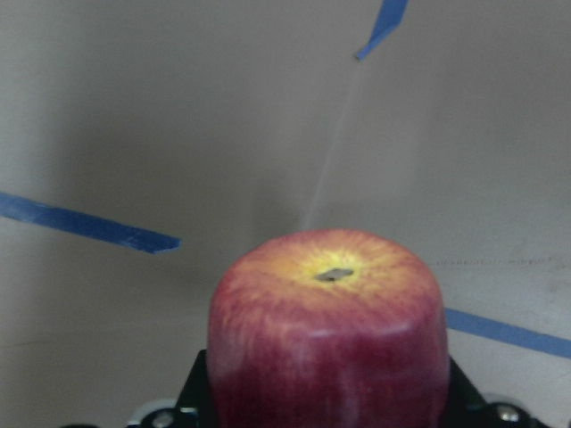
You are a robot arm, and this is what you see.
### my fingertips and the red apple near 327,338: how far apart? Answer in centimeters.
4.2 cm

